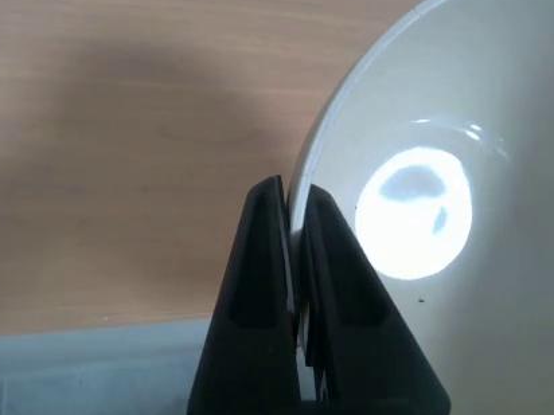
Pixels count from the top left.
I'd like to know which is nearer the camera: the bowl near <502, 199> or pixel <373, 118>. Pixel <373, 118>.
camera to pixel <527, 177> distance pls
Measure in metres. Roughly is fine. 0.18 m.
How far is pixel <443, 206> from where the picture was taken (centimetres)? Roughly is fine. 18 cm.
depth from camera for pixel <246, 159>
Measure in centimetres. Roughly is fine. 27 cm.
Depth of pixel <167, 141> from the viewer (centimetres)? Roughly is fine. 26 cm.
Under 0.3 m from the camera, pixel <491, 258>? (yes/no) Yes.
